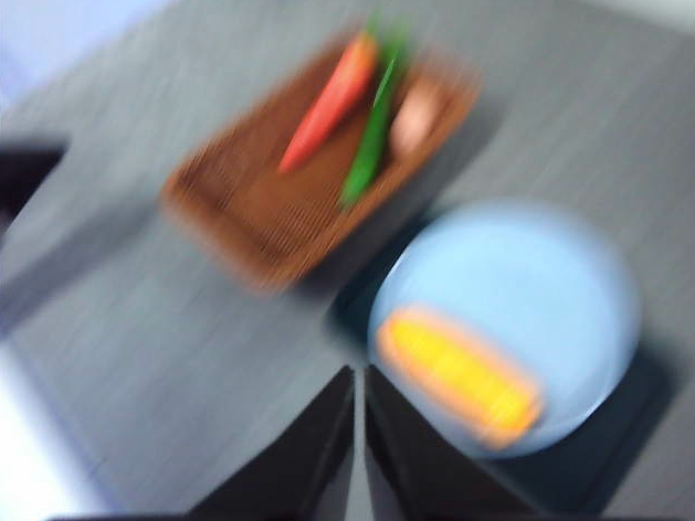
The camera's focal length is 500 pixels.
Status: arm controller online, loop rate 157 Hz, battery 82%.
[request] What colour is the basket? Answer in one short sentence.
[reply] The basket is brown.
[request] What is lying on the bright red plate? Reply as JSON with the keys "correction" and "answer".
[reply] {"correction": "The plate is light blue, not bright red.", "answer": "a yellow-orange ear of corn"}
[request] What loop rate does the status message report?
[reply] 157 Hz
[request] Estimate the camera's range to the corn at x=459, y=375. In millimetres, please. Answer in JSON.
[reply] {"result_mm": 376}
[request] Depth check: which is nearer the camera, the spot at pixel x=501, y=80 or the plate at x=536, y=274? Answer in JSON.
[reply] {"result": "plate at x=536, y=274"}
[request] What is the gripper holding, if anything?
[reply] The gripper does not appear to be holding anything.
